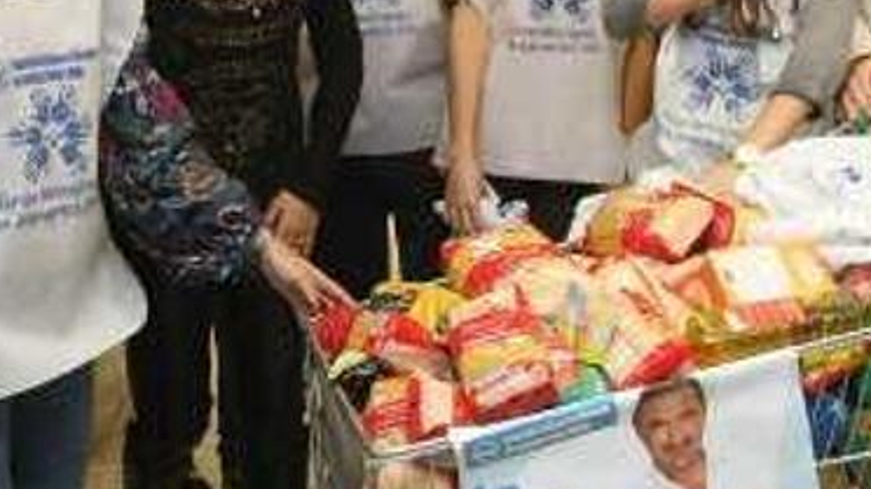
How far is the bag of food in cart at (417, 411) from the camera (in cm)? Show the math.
Edge pixels: (362, 411), (461, 411)
True size ≈ 10.3 cm
Size in pixels = 461 − 362 = 99 px
Focal length ≈ 1880 px
Depth = focal length × true size ÷ size in pixels = 1880 × 10.3 ÷ 99 = 195.6 cm
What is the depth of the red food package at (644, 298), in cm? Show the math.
Edge pixels: (598, 266), (688, 331)
True size ≈ 12.3 cm
Size in pixels = √((688 − 598)² + (331 − 266)²) = 111 px
Depth = focal length × true size ÷ size in pixels = 1880 × 12.3 ÷ 111 = 208.3 cm
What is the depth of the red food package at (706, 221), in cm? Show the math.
Edge pixels: (686, 184), (686, 258)
True size ≈ 8.6 cm
Size in pixels = 258 − 184 = 74 px
Depth = focal length × true size ÷ size in pixels = 1880 × 8.6 ÷ 74 = 218.5 cm
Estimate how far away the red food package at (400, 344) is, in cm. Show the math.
Edge pixels: (355, 320), (453, 373)
True size ≈ 12.4 cm
Size in pixels = √((453 − 355)² + (373 − 320)²) = 111 px
Depth = focal length × true size ÷ size in pixels = 1880 × 12.4 ÷ 111 = 210.0 cm
